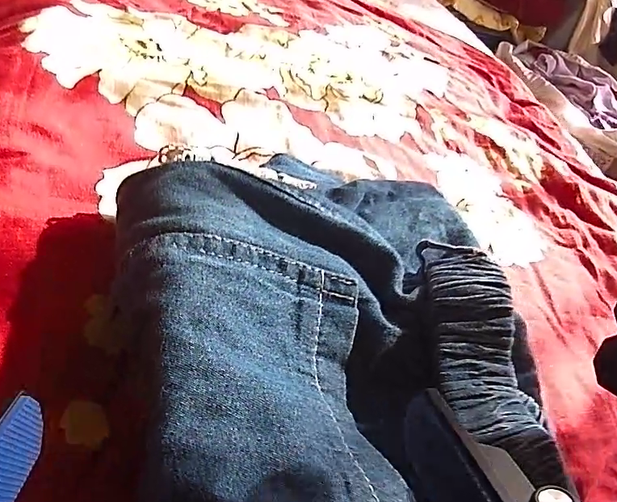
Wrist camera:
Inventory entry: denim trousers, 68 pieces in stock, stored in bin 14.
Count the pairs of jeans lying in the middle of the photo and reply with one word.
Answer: One
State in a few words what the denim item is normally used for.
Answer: Wearing as clothing
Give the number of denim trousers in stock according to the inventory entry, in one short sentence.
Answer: There are 68 pieces in stock.
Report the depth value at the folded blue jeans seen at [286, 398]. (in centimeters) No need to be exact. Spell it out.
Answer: thirteen centimetres
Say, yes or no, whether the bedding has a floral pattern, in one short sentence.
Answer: Yes, the bedding has a floral pattern.
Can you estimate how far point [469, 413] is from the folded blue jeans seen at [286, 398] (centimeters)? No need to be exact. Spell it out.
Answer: six centimetres
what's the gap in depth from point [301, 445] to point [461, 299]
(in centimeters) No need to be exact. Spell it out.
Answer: five centimetres
